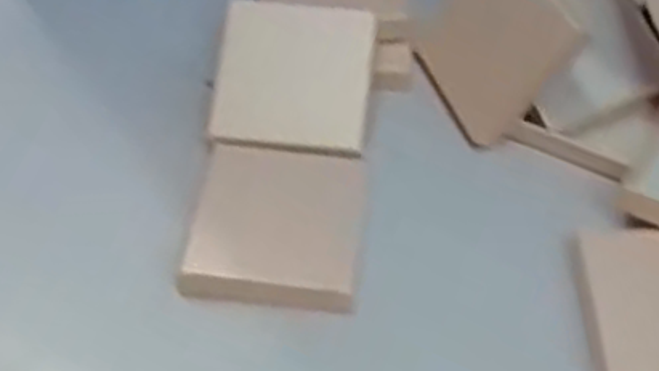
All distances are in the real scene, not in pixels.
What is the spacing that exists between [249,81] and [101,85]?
12.2 cm

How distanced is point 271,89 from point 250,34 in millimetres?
29

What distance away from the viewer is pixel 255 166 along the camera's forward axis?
49.3cm

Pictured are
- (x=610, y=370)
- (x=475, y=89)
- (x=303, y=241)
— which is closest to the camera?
(x=610, y=370)

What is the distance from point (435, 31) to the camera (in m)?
0.537

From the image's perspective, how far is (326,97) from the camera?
1.662 ft

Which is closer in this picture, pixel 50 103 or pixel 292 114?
pixel 292 114

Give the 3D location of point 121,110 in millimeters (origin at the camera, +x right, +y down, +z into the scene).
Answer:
(-113, -41, 586)

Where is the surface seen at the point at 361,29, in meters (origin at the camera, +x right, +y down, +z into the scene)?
(0.015, -0.075, 0.510)

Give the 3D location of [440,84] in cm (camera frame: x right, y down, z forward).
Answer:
(5.6, -5.1, 53.1)

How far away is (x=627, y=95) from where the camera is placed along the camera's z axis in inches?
20.39

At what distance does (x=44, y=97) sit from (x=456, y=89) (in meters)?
0.232

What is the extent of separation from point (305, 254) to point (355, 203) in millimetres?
38

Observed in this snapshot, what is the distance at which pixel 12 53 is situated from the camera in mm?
602

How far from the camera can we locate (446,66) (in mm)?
531

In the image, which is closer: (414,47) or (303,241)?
(303,241)

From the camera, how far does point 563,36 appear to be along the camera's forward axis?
48.1 cm

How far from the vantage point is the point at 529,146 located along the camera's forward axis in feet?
1.657

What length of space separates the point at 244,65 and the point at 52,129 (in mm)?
141

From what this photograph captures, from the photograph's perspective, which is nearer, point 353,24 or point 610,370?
point 610,370

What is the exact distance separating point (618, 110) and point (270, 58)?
0.563 feet

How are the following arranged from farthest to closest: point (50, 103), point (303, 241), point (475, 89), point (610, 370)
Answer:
point (50, 103) → point (475, 89) → point (303, 241) → point (610, 370)

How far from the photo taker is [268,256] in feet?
1.511
